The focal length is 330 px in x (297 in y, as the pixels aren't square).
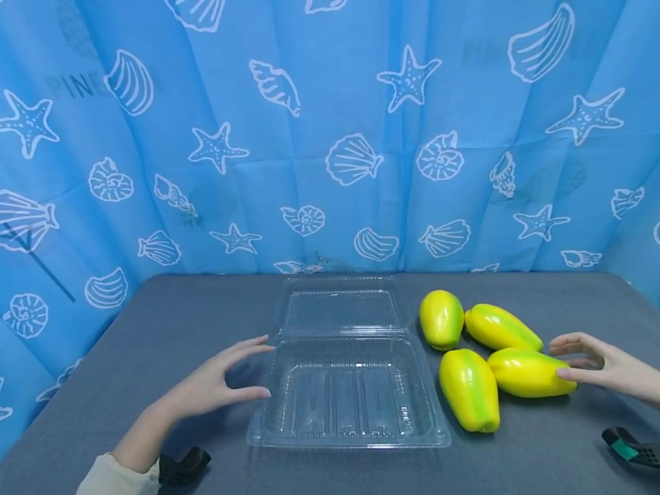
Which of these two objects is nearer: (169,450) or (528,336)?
(169,450)

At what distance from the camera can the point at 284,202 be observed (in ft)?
2.009

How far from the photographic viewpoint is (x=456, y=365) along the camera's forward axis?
17.52 inches

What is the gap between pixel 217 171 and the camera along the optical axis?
573 mm

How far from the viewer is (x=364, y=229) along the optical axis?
643mm

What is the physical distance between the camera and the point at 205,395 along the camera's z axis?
372 millimetres

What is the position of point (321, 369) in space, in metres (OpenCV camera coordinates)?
(-0.013, 0.210, 0.507)

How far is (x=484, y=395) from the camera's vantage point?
0.402 m

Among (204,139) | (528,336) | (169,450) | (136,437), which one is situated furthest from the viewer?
(204,139)

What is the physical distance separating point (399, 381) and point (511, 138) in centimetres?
44.2

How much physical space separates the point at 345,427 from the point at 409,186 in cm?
43.3

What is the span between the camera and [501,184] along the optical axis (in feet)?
1.866

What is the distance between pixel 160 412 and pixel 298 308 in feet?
0.964

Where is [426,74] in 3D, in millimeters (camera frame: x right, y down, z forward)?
(138, -275, 468)

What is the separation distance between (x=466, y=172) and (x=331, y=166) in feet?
0.747

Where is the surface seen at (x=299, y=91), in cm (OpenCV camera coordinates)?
(-4.6, -26.1, 49.1)

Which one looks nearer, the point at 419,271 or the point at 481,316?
the point at 481,316

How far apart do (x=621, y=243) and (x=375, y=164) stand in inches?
20.03

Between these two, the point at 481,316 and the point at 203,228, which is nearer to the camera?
the point at 481,316

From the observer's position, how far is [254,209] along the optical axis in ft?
2.052

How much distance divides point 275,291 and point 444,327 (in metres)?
0.312

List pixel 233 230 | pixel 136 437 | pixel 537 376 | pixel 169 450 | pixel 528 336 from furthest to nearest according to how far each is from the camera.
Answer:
1. pixel 233 230
2. pixel 528 336
3. pixel 537 376
4. pixel 169 450
5. pixel 136 437

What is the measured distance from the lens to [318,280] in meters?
0.689
